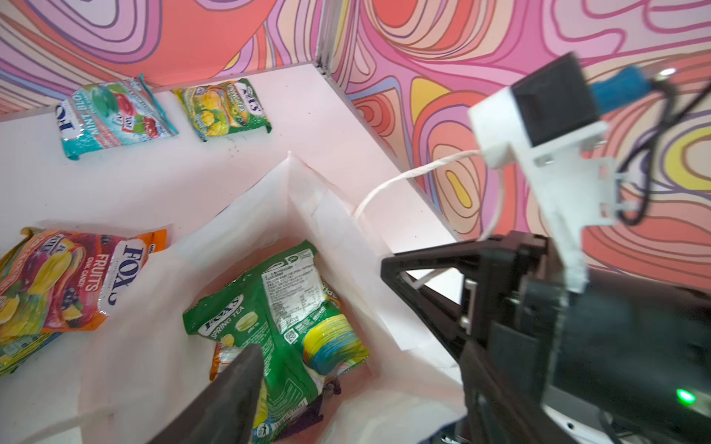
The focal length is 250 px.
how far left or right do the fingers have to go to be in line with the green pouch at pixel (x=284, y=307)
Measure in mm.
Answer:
left by 71 mm
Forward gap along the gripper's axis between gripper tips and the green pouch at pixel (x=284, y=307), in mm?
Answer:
125 mm
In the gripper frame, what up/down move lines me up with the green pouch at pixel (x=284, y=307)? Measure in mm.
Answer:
down by 99 mm
